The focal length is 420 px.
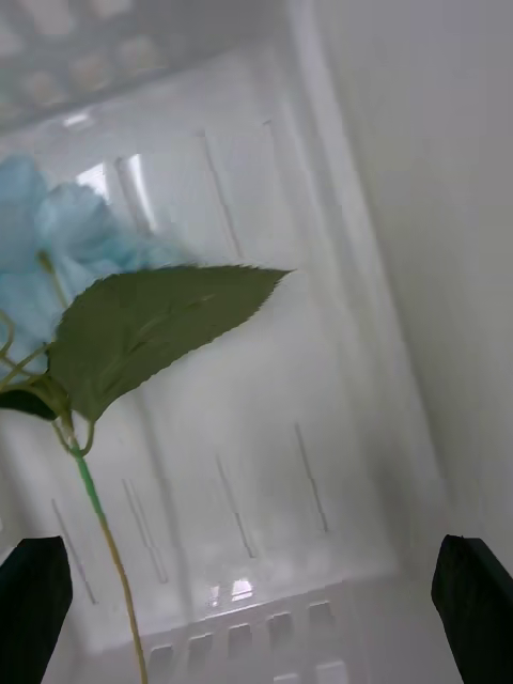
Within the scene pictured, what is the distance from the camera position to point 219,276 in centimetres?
23.1

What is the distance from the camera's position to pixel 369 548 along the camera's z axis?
0.259 metres

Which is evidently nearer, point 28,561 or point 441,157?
point 28,561

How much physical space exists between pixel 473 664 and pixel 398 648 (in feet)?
0.531

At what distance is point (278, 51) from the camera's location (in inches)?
8.46

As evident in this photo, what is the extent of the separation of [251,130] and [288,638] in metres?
0.289

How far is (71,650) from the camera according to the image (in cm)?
26.6

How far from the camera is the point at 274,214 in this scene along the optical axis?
0.235 metres

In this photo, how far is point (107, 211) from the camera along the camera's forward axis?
237mm

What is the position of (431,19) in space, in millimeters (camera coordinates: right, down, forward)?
(99, -180, 231)

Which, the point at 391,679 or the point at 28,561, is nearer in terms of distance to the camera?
the point at 28,561

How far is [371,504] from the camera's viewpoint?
25.6 centimetres

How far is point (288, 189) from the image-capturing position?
0.232 metres

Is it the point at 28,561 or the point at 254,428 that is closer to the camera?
the point at 28,561

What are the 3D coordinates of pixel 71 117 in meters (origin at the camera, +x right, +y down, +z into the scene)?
(-0.101, -0.124, 0.229)

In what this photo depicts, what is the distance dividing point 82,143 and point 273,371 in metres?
0.168

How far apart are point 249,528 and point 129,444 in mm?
91
